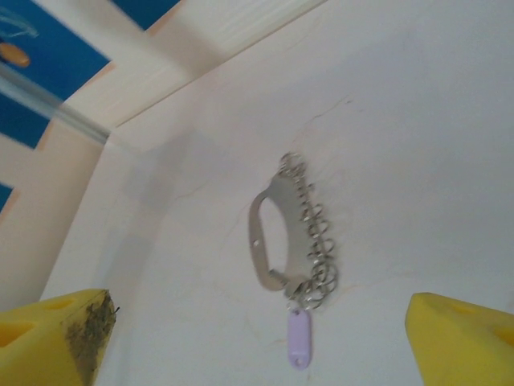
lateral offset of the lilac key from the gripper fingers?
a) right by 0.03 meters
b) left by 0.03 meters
a
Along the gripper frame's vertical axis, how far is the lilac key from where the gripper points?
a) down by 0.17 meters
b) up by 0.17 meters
a
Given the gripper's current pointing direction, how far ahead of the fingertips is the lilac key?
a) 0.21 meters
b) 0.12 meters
b
